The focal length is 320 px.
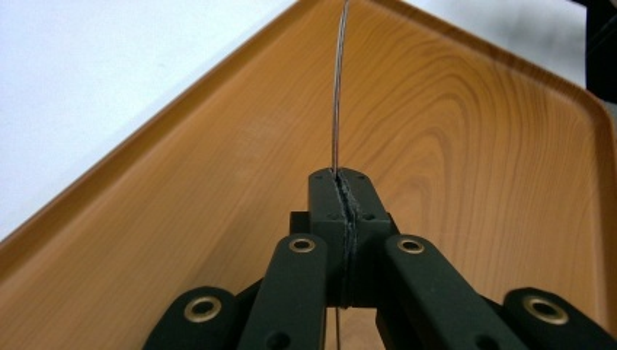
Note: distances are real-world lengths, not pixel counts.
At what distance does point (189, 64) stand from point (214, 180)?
3.87 inches

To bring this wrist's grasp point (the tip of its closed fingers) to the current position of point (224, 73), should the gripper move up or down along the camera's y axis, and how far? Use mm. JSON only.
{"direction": "up", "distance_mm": 74}

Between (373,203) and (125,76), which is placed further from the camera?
(125,76)

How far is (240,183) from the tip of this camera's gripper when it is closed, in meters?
0.073

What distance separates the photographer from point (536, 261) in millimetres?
179

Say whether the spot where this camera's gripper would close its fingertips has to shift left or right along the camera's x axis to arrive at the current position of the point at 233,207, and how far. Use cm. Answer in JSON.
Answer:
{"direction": "left", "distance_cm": 4.8}

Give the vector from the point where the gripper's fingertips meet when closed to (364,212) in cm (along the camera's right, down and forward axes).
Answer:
(0.5, 0.2, -2.9)

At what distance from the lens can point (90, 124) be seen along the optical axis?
0.178m

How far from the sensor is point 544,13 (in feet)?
1.213

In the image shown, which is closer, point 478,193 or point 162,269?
point 162,269

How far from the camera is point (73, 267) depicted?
134mm

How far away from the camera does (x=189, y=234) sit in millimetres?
151

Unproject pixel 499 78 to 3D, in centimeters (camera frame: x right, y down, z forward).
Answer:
(16.6, -8.4, 27.2)

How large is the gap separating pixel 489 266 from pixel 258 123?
0.509 feet

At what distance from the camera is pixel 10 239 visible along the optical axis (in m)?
0.128

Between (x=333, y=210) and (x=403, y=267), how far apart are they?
2.7 centimetres

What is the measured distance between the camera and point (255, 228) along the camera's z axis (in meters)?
0.158

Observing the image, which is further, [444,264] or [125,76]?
[125,76]

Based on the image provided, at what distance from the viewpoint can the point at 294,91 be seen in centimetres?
21.6

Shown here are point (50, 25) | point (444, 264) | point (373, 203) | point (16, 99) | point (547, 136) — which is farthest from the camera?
point (547, 136)

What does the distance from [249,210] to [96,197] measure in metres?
0.073

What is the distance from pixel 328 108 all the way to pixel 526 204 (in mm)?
142

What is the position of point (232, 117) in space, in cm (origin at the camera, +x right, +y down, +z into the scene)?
(-4.7, -3.5, 19.4)

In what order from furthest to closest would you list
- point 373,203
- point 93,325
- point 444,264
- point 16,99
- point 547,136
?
point 547,136 → point 16,99 → point 93,325 → point 373,203 → point 444,264

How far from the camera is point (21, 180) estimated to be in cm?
15.4

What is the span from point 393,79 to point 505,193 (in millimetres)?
113

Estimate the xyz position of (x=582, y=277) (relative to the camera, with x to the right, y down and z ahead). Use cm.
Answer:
(15.7, 5.9, 18.0)
